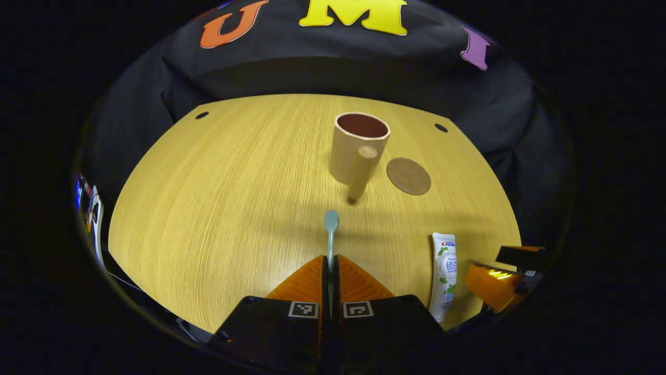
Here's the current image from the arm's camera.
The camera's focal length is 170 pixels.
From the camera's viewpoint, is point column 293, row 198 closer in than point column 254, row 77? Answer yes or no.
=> Yes.
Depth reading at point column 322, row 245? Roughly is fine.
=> 7 inches.
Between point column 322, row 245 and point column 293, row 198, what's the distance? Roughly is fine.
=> 3 inches.
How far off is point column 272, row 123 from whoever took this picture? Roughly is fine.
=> 13 inches.
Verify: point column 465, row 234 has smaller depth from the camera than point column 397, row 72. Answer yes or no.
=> Yes.
